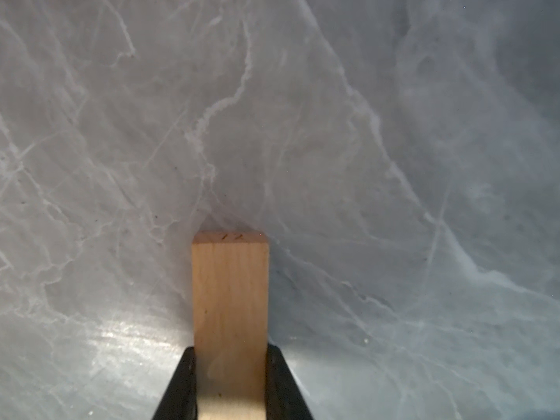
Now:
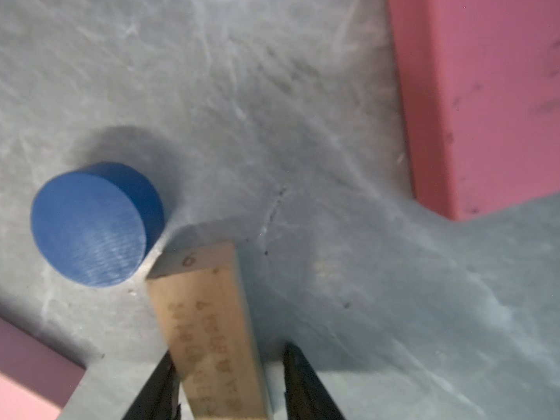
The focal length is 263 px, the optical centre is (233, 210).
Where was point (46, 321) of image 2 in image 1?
out of view
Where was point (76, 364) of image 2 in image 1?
out of view
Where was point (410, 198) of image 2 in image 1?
out of view
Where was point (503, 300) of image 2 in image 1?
out of view
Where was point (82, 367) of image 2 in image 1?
out of view
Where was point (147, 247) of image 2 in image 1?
out of view
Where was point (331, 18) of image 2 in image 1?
out of view
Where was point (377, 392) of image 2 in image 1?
out of view
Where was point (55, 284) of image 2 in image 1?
out of view
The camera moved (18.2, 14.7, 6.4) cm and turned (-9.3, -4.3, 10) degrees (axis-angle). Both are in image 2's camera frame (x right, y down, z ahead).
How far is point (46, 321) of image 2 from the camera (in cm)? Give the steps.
Same point in image 1: out of view, so can't triangulate
Estimated depth ≈ 9.6 cm
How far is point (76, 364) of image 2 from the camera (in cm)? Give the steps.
Same point in image 1: out of view, so can't triangulate
Estimated depth ≈ 10.1 cm
